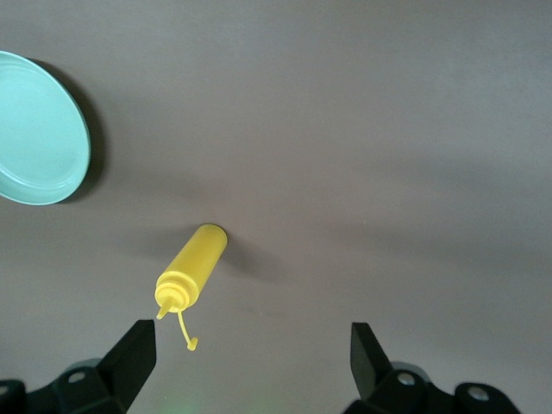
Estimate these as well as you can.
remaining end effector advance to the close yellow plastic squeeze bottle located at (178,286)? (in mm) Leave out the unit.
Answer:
172
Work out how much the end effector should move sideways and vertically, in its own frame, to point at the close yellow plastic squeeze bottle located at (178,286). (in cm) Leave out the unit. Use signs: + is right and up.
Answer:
-9, -4
